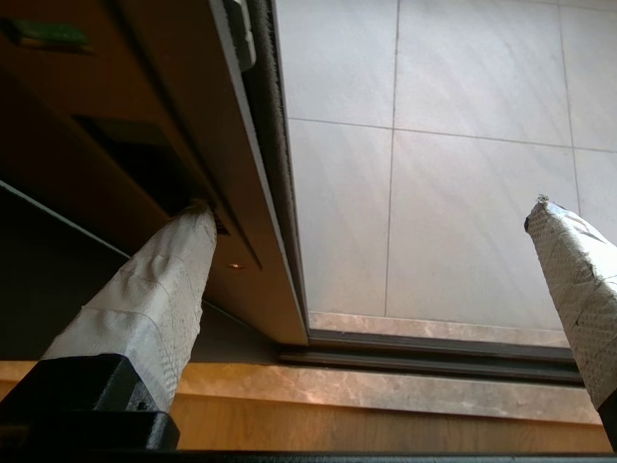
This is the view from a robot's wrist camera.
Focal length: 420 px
Tell me how far into the scene point (371, 244) sits, measured from the camera. No need to be exact. Answer: Around 4ft.
Which is the far one, the dark floor track @ (439, 357) or point (507, 82)? Answer: Point (507, 82).
Estimate depth: point (468, 179). No need to be exact. Answer: Around 4ft.
I need to know which is nearer the camera, point (607, 115) or point (481, 411). Answer: Point (481, 411).
Can you tell if point (483, 184) is more than 8.8ft away from the camera? Answer: No.
What is the distance between the camera and point (515, 159)? No need to be exact. Answer: Around 4ft.
